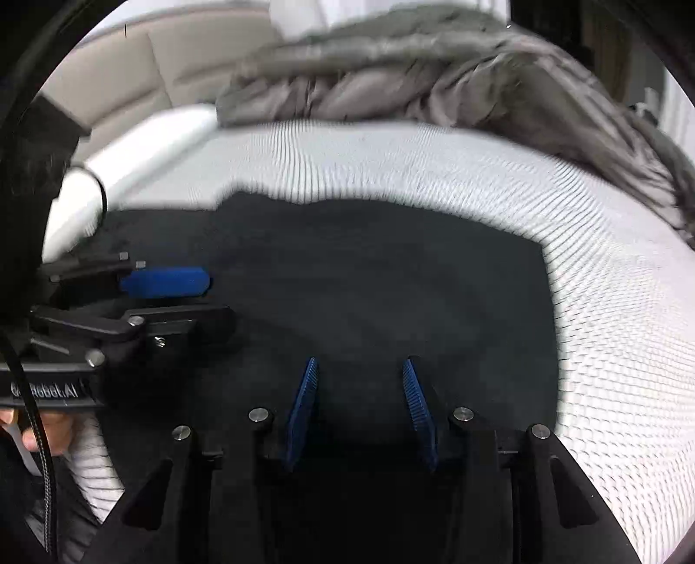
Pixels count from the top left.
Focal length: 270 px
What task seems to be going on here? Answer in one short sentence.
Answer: Two grippers seem to be folding or straightening a piece of black cloth, probably a garment.
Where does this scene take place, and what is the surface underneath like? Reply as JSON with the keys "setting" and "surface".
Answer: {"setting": "on a bed, probably in a bedroom", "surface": "white textured mattress or bed cover"}
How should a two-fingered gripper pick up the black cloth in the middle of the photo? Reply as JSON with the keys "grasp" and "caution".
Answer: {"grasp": "pinch an edge or corner of the cloth between the fingertips", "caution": "lift slowly so the cloth does not bunch up or slip"}
Pixel column 375, row 484 is how far from the camera?
Answer: around 8.4 cm
Hey, which is nearer the camera, the spot at column 369, row 282 or pixel column 354, row 69?
Answer: the spot at column 369, row 282
